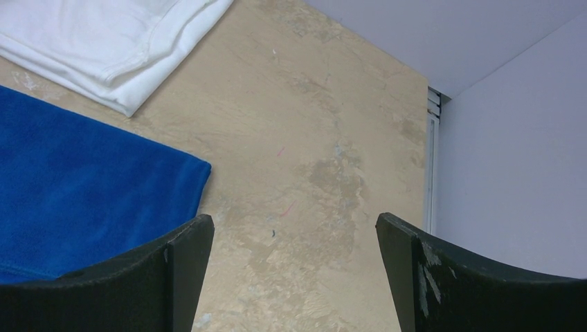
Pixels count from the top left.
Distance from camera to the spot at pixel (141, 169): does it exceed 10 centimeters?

yes

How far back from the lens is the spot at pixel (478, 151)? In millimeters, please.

About 481 millimeters.

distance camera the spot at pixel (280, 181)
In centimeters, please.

35.9 centimeters, roughly.

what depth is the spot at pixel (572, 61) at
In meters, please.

Close to 0.402 meters.

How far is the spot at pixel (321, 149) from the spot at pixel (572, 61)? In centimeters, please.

~35.9 centimeters

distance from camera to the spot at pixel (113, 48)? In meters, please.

0.318 meters, roughly.

